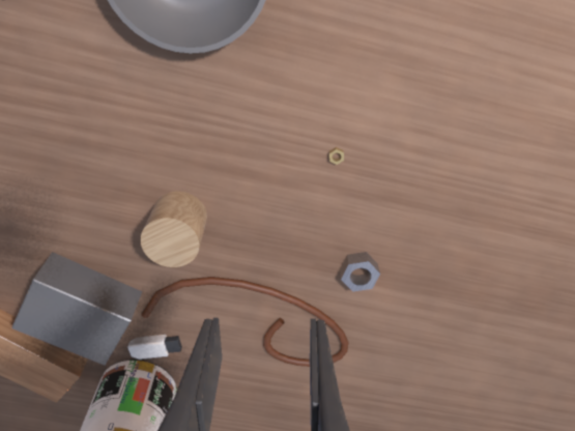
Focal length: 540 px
Measured from the camera, the plug seen at column 154, row 346 is 17.5 inches away.
By my estimate, the nut seen at column 336, row 151 is 14.3 inches from the camera.
From the point at column 367, row 326 to the can seen at column 123, row 415 it is 8.0 inches.
The z-distance from the camera to the can seen at column 123, row 415 is 16.2 inches.
